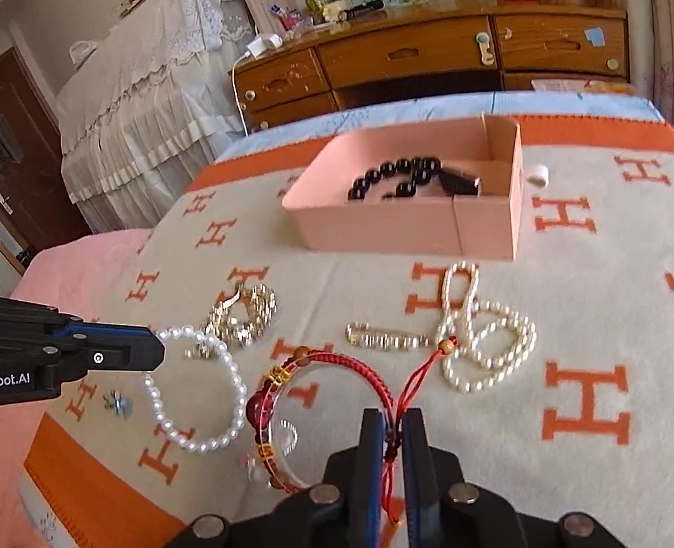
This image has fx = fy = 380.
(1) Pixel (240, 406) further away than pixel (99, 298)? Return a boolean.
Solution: False
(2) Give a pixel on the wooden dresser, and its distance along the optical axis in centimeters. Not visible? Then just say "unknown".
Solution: (426, 56), 86.3 centimeters
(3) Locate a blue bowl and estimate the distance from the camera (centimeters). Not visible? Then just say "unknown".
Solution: unknown
